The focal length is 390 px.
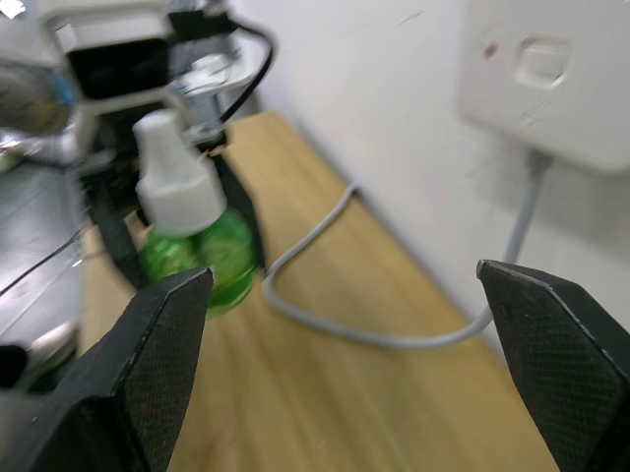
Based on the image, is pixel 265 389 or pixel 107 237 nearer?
pixel 107 237

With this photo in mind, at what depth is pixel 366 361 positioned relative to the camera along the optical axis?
30.0 centimetres

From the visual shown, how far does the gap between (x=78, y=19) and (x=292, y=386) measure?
0.836 feet

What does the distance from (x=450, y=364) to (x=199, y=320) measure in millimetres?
251

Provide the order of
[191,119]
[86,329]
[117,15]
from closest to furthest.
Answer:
[117,15], [191,119], [86,329]

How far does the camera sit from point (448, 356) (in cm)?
29.7

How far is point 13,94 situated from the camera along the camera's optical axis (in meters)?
0.240

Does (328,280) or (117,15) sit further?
(328,280)

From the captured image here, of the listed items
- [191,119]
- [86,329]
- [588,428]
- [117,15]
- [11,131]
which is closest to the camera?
[588,428]

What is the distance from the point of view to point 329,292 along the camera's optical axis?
1.159ft

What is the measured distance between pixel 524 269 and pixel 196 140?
6.54 inches

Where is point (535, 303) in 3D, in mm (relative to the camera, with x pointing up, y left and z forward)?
(-14, -46, 79)

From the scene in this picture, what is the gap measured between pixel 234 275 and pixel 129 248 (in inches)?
1.79

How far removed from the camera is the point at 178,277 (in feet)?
0.298

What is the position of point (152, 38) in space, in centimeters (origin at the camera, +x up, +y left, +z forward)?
(8.0, 6.6, 15.4)

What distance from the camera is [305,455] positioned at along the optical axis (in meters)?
0.253

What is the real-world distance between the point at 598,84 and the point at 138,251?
7.62 inches

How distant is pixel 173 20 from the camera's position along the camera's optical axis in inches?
6.83

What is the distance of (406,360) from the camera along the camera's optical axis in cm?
29.8

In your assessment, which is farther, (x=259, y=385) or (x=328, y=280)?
(x=328, y=280)

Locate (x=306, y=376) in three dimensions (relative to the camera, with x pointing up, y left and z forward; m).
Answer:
(-0.107, 0.007, 0.294)

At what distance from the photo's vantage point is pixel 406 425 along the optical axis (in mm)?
262

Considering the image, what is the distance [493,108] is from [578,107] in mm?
41
